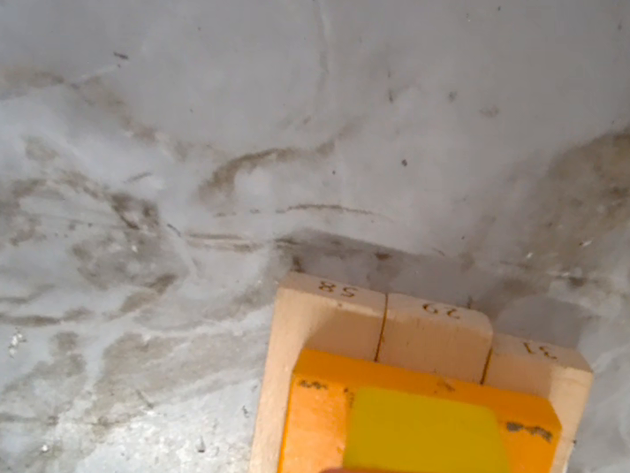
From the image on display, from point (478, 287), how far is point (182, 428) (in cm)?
8.4

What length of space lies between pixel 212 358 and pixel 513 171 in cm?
8.5

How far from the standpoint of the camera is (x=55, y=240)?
0.15 m

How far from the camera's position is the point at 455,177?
13.7cm

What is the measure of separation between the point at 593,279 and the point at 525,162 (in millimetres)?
32

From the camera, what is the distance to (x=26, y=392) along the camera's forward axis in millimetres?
162

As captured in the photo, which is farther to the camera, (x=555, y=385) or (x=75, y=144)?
(x=75, y=144)

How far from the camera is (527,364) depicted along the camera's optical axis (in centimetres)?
12.7

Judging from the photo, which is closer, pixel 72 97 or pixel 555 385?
pixel 555 385

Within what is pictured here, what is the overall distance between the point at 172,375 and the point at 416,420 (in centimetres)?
7.3

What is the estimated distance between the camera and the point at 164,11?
141 mm

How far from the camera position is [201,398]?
6.12 inches

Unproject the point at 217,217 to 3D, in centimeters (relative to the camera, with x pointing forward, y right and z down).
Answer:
(14.7, -2.1, -0.3)

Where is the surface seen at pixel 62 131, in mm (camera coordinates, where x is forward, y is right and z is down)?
(148, -55, -20)

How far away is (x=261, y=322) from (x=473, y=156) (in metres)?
0.06

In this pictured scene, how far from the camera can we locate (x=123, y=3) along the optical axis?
142 millimetres

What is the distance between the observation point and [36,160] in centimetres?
15.0

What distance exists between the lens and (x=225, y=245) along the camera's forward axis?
0.15 metres

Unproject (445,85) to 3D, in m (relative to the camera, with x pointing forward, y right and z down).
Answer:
(0.134, 0.030, -0.030)

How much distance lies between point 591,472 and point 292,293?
0.09m
